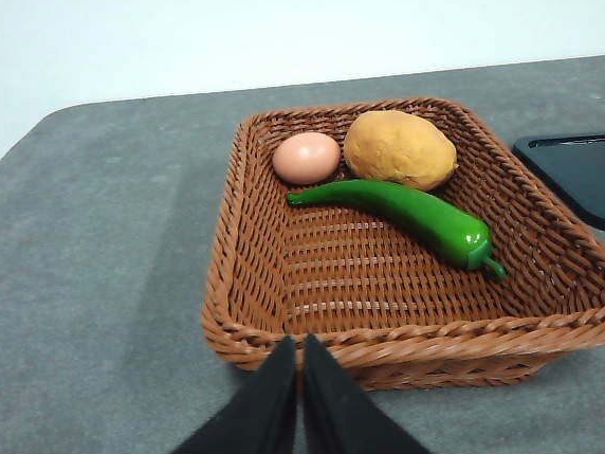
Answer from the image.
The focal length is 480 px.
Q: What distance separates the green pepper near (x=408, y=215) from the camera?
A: Roughly 32.6 centimeters
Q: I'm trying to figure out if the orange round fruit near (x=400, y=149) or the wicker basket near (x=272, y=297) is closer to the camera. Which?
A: The wicker basket
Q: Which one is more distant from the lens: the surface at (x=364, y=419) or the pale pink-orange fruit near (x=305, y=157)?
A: The pale pink-orange fruit near (x=305, y=157)
